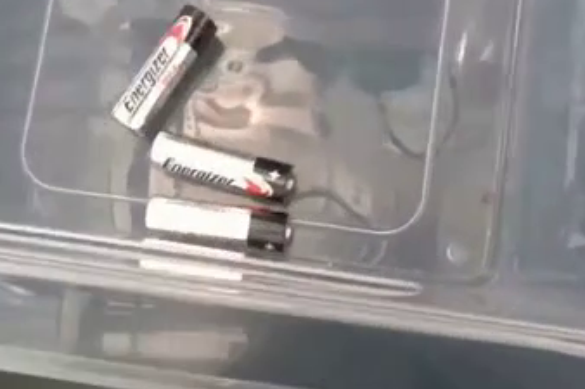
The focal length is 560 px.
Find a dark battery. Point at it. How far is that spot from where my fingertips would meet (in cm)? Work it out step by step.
Where the fingertips would meet: pixel (355, 351), depth: about 11.0 cm
Dark battery: pixel (257, 177), depth: about 21.2 cm
Ahead = object depth - fingertip depth = 21.2 - 11.0 = 10.2 cm
Right of the fingertips: about -2.8 cm
Down from the fingertips: about -4.8 cm
Total distance = sqrt(ahead^2 + right^2 + down^2) = sqrt(10.2^2 + (-2.8)^2 + (-4.8)^2) = 11.6 cm
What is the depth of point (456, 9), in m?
0.225
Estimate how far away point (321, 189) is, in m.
0.217
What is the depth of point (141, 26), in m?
0.224
